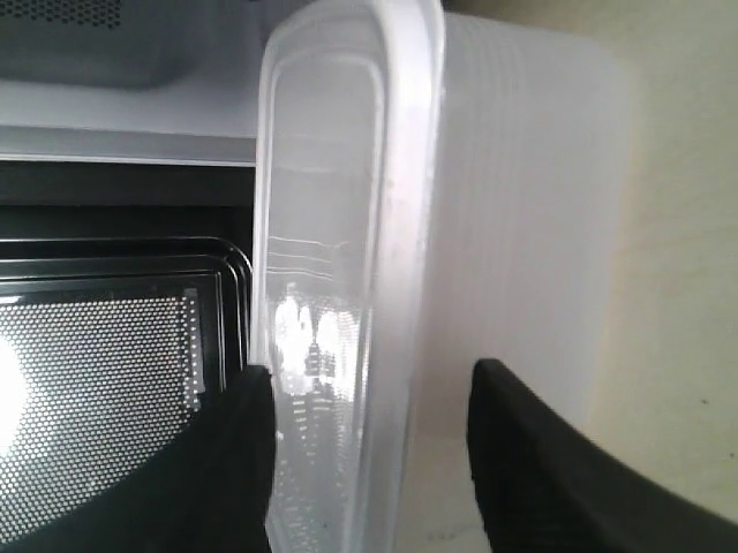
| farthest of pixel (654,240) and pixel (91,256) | Pixel (91,256). |
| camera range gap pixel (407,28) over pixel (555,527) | 3.4 cm. |
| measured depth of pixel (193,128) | 27.7 cm. |
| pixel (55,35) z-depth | 28.3 cm. |
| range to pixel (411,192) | 10.9 cm. |
